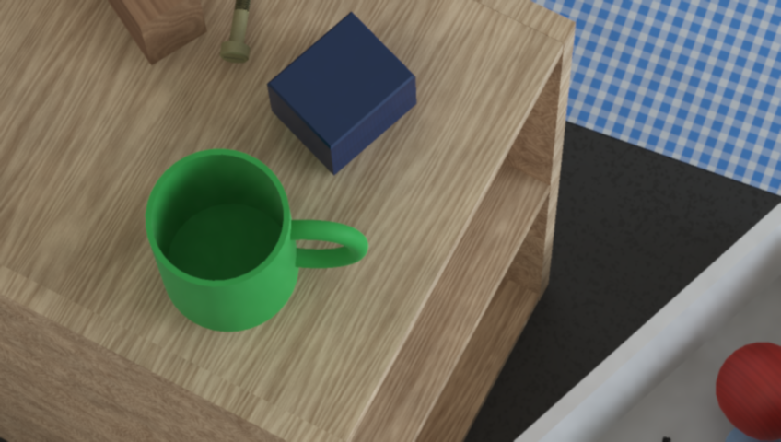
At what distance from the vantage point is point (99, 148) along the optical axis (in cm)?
147.2

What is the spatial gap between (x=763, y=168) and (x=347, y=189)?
128.7cm

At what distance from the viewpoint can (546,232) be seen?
1.798 meters

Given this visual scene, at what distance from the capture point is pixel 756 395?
5.979 ft

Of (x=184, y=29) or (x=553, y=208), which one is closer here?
(x=184, y=29)

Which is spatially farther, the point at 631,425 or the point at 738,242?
the point at 631,425

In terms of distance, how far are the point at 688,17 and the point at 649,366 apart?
96.3 centimetres

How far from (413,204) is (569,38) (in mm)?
124

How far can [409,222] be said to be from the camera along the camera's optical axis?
1456 mm

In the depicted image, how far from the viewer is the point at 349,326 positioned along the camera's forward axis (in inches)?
56.71

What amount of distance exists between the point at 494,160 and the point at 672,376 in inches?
19.47

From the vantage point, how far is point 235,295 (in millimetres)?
1381

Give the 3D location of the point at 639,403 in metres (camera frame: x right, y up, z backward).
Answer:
(0.167, -0.122, -1.916)

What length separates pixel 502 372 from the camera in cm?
192.8

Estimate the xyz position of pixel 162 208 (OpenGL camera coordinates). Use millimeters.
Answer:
(-112, 6, -1403)

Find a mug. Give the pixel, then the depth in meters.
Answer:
[231,236], 1.452 meters

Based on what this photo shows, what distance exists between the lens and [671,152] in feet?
8.861

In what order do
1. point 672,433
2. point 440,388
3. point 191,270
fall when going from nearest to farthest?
point 191,270 < point 440,388 < point 672,433
